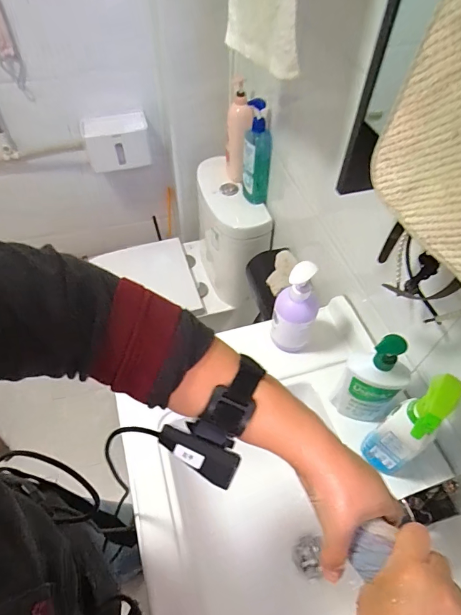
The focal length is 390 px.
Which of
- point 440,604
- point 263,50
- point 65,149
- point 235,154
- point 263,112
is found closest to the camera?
point 440,604

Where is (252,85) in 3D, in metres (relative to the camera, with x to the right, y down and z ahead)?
(0.055, -0.563, 1.008)

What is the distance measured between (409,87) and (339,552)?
0.403 m

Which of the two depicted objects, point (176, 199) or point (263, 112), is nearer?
point (263, 112)

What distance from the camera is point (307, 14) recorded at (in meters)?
0.801

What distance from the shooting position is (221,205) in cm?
117.1

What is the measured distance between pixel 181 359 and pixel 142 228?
56.93 inches

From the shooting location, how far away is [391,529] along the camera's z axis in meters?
0.326

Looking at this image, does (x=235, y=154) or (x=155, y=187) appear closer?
(x=235, y=154)

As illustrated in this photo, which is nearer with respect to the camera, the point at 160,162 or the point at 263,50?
the point at 263,50

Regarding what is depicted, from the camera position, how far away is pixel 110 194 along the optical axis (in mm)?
1452

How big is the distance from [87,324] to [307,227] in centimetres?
100.2

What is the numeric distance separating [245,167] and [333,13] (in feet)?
1.186

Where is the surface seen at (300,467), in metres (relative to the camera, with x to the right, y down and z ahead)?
(0.055, 0.128, 0.304)

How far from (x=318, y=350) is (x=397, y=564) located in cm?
47.2

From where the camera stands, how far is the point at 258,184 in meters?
1.076

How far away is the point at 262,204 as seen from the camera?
1.120 meters

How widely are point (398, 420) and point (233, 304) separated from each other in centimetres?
81.1

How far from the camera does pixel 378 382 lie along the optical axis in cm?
56.5

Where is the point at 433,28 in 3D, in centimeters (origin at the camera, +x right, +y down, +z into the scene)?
(15.8, -21.6, 30.8)

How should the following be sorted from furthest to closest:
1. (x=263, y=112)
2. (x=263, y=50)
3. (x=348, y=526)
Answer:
(x=263, y=112) > (x=263, y=50) > (x=348, y=526)

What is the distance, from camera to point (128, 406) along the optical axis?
64.8 cm

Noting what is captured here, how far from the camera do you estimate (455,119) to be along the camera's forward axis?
12.44 inches
